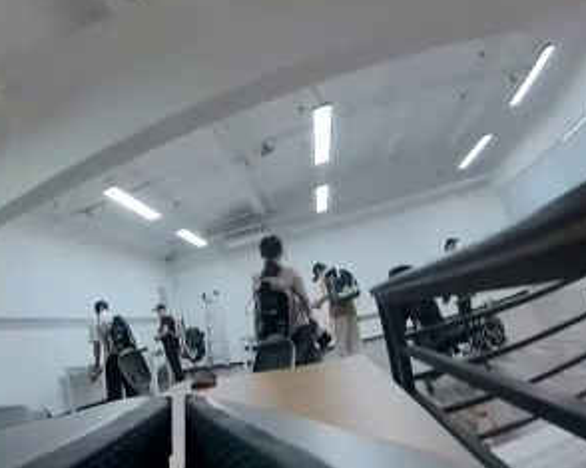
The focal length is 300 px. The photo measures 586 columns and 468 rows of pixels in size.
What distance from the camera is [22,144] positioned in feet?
5.428

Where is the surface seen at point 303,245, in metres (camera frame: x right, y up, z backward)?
(0.235, -0.250, -6.624)

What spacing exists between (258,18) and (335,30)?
472mm

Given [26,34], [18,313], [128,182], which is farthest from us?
[128,182]

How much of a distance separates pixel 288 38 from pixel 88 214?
3.918 m

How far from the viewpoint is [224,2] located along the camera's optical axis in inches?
67.77

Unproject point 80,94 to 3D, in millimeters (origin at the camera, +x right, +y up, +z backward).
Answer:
(-1428, 1056, -1687)

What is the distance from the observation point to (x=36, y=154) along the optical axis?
1.627m

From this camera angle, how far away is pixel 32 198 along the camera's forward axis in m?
1.660

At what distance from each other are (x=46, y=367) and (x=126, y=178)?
9.484ft

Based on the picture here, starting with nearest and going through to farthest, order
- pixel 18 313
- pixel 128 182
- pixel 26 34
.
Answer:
pixel 26 34, pixel 18 313, pixel 128 182

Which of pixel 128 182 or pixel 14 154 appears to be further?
pixel 128 182

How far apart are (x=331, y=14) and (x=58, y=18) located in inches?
82.63

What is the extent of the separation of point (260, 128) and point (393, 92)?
2.025m

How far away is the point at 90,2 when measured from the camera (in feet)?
5.610

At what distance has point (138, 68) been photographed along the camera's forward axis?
167.8cm

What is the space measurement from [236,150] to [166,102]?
2860 millimetres

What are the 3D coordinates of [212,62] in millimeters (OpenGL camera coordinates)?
(-413, 1028, -1638)

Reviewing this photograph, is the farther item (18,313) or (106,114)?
(18,313)

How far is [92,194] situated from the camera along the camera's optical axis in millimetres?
3607

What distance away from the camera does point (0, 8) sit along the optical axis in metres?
1.270

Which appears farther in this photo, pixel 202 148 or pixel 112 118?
pixel 202 148

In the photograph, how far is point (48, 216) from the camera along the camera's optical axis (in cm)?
338.8
